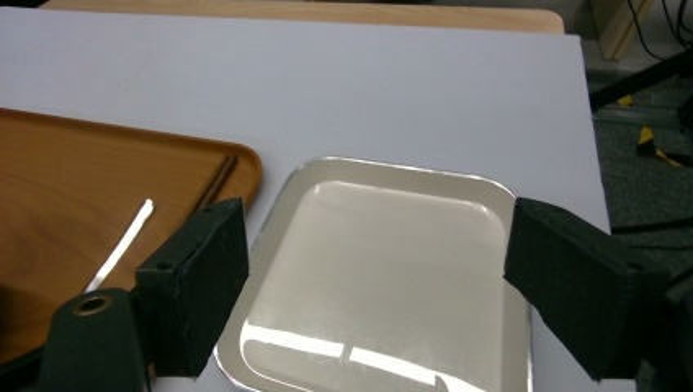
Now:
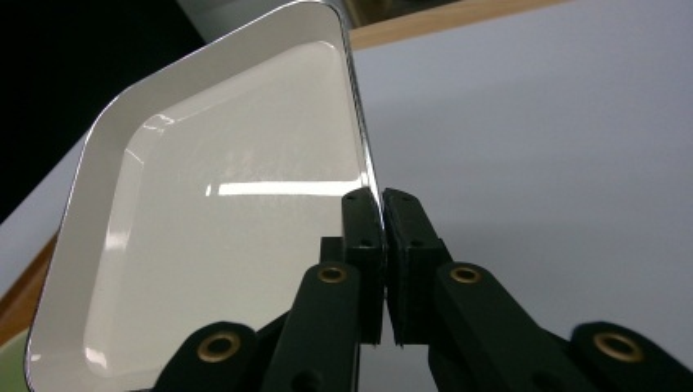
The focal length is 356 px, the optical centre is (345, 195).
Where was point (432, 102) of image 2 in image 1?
[357, 84]
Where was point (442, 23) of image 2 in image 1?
[384, 19]
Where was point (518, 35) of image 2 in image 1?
[442, 46]
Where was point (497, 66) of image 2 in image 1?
[419, 67]
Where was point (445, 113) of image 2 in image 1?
[366, 96]
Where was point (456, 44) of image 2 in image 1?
[390, 40]
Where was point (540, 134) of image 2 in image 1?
[437, 130]
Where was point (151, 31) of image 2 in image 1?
out of view
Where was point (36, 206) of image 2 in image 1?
out of view
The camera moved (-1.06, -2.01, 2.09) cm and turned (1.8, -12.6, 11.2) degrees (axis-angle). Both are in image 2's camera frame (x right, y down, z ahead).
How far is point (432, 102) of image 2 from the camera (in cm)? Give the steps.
In image 1: (357, 84)
Lens distortion: small
Corrected for the turn = (357, 84) rotated by (-1.8, 12.6, -11.2) degrees = (415, 86)
Parallax in x = 415 - 432 = -17 px
Pixels from centre = 415 - 345 = 70 px
Depth = (focal length * move right - pixels from centre * move ahead) / parallax = (356 * (-1.06) - 70 * 2.09) / (-17) = (-377.36 - 146.3) / (-17) = -523.66 / (-17) = 30.8 cm
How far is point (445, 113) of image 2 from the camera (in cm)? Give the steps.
In image 1: (366, 96)
Lens distortion: small
Corrected for the turn = (366, 96) rotated by (-1.8, 12.6, -11.2) degrees = (426, 95)
Parallax in x = 426 - 445 = -19 px
Pixels from centre = 426 - 345 = 81 px
Depth = (focal length * move right - pixels from centre * move ahead) / parallax = (356 * (-1.06) - 81 * 2.09) / (-19) = (-377.36 - 169.29) / (-19) = -546.65 / (-19) = 28.8 cm
